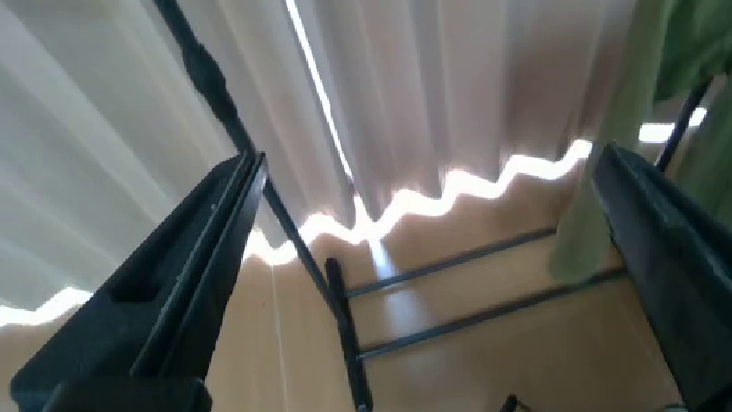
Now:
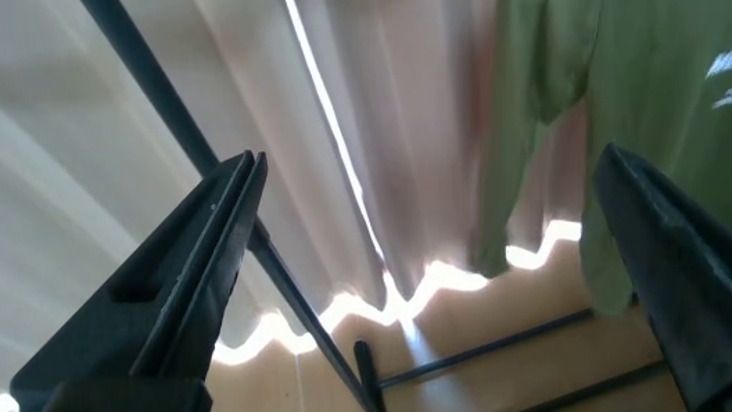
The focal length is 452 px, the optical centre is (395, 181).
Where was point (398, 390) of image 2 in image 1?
[363, 300]
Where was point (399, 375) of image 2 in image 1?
[365, 287]
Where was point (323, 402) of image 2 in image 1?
[298, 311]
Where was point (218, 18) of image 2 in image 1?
out of view
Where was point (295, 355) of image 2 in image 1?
[272, 268]
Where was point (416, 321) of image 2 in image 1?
[383, 241]
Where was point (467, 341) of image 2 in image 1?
[429, 263]
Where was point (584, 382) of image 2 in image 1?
[529, 297]
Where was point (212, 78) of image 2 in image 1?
out of view
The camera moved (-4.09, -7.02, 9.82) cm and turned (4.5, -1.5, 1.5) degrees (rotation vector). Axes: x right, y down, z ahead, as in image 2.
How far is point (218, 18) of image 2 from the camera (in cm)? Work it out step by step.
Match in image 1: out of view, so can't triangulate
Estimated depth ≈ 46.0 cm
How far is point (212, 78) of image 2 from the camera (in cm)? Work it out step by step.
Match in image 1: out of view, so can't triangulate
Estimated depth ≈ 50.7 cm
